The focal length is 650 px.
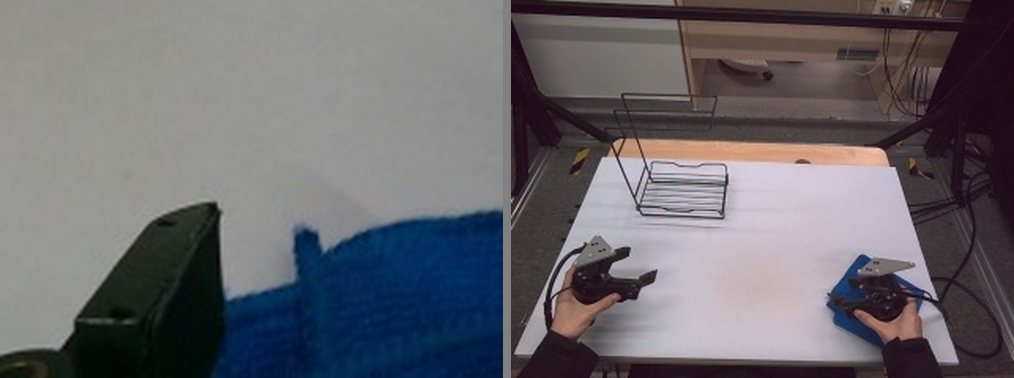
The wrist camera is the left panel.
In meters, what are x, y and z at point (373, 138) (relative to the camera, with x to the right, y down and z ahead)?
(0.028, -0.012, 0.147)

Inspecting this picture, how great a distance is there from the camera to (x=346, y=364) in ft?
0.324

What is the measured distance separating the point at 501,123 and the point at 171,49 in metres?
0.085

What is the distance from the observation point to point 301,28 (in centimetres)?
16.5

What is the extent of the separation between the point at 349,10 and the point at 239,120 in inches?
1.61

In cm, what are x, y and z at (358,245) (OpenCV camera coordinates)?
(2.0, 1.0, 11.5)

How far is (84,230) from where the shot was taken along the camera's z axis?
0.502 ft

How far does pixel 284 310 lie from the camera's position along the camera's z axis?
4.42 inches

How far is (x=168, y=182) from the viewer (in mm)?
154

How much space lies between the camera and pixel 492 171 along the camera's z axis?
136mm

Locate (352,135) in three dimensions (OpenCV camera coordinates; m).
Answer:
(0.024, -0.012, 0.148)

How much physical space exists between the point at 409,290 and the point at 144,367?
5.3 cm

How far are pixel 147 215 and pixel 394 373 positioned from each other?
0.074 metres

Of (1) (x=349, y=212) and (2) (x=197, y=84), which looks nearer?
(1) (x=349, y=212)

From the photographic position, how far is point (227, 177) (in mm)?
151

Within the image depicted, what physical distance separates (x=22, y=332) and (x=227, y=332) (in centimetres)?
5.7

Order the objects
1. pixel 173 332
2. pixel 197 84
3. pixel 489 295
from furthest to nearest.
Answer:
pixel 197 84
pixel 489 295
pixel 173 332

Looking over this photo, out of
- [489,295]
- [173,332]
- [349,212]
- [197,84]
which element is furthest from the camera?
[197,84]

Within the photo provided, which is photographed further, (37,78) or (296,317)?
(37,78)

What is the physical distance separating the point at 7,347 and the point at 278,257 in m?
0.061

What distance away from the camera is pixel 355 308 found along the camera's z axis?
10.7 cm

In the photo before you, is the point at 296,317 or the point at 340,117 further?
the point at 340,117

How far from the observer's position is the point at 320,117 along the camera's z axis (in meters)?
0.152
